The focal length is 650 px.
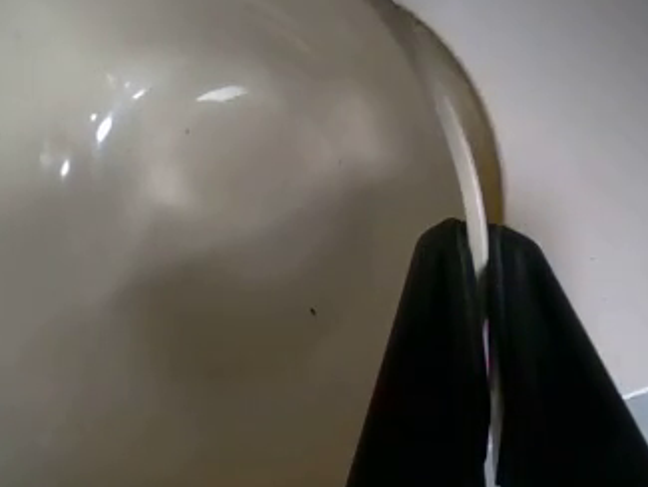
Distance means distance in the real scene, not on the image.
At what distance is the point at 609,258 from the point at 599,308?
0.01m

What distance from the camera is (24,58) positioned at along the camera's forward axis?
0.600 ft

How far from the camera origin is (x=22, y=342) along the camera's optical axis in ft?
0.63

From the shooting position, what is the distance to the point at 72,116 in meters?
0.20

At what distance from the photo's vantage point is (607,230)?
180 mm

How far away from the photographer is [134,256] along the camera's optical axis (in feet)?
0.69

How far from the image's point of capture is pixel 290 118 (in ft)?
0.64

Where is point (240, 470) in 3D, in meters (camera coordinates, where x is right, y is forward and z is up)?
(-0.021, 0.175, -0.059)

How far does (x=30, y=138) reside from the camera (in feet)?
0.64

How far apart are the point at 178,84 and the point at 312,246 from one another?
0.06 meters

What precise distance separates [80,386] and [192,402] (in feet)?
0.10

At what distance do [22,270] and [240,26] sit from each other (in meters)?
0.09

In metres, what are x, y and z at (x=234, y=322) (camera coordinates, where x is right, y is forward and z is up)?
(-0.026, 0.206, -0.024)

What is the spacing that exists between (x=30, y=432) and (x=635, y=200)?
175 mm

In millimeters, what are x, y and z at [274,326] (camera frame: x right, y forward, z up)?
(-14, 202, -25)

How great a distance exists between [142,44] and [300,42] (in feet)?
0.14

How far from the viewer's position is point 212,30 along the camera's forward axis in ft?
0.60

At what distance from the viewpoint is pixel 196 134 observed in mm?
204
